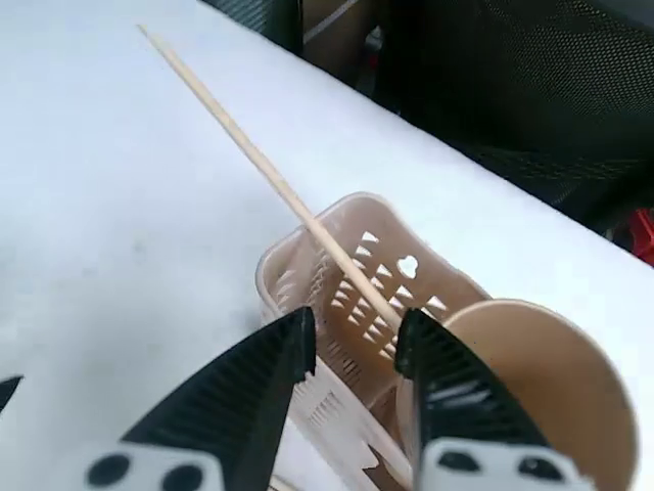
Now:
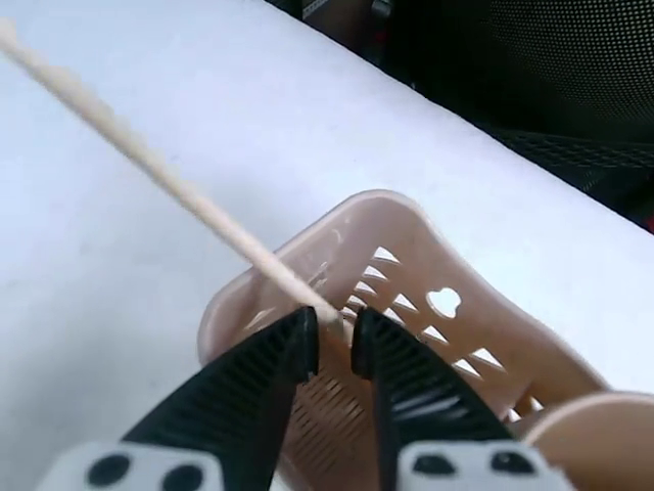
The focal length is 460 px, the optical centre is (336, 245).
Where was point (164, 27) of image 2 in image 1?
[217, 132]
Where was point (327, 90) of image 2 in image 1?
[335, 178]
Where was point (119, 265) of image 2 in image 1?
[183, 302]
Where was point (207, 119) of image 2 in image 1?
[248, 198]
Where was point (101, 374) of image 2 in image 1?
[169, 380]
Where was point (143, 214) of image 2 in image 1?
[201, 265]
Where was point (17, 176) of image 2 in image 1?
[111, 236]
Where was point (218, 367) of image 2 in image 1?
on the gripper
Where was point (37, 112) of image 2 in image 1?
[125, 191]
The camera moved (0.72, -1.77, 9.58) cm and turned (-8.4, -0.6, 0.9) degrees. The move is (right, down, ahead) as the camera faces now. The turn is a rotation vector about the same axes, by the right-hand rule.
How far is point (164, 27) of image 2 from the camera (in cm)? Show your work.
Same point in image 1: (217, 132)
Lens distortion: small
With the camera's turn undone = (217, 132) rotated by (8.4, 0.6, -0.9) degrees = (214, 60)
Parallax in x = 214 - 164 = 50 px
Pixels from centre = 214 - 336 = -122 px
Depth = (focal length * move right - pixels from centre * move ahead) / parallax = (460 * 0.72 - (-122) * 9.58) / 50 = (331.2 - (-1168.76)) / 50 = 1499.96 / 50 = 30.0 cm
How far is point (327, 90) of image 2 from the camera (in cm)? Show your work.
Same point in image 1: (335, 178)
Lens distortion: small
With the camera's turn undone = (335, 178) rotated by (8.4, 0.6, -0.9) degrees = (338, 107)
Parallax in y = 107 - 90 = 17 px
Pixels from centre = 107 - 245 = -138 px
Depth = (focal length * move down - pixels from centre * move ahead) / parallax = (460 * (-1.77) - (-138) * 9.58) / 17 = (-814.2 - (-1322.04)) / 17 = 507.84 / 17 = 29.9 cm
